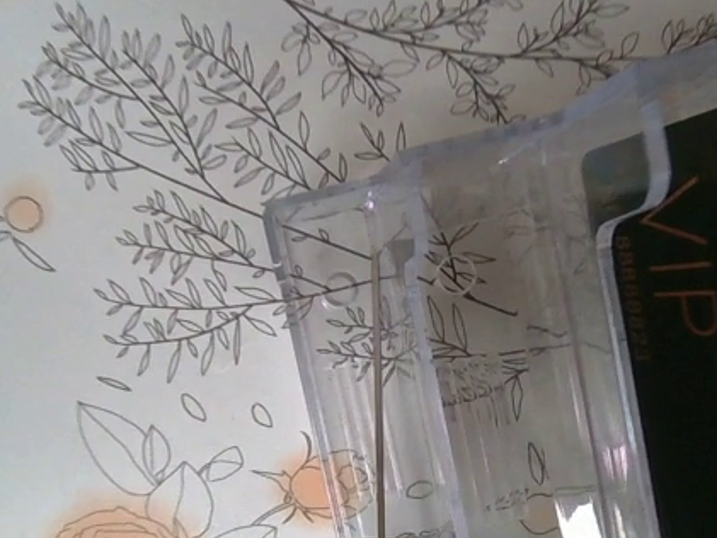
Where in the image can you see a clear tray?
(539, 339)

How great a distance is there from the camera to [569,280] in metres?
0.140

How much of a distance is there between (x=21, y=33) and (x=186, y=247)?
59 millimetres

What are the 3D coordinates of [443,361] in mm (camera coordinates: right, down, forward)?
(19, 20, 143)

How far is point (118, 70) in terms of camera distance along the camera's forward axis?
148mm

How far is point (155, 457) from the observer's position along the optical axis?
0.149 m

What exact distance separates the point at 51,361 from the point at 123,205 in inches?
1.55

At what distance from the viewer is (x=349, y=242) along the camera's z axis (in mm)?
144

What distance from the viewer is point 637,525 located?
0.139 metres

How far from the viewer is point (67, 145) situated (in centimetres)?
14.9

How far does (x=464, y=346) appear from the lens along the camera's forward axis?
143 mm

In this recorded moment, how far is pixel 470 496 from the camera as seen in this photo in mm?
143

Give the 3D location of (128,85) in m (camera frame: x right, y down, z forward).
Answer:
(-0.050, -0.039, 0.148)
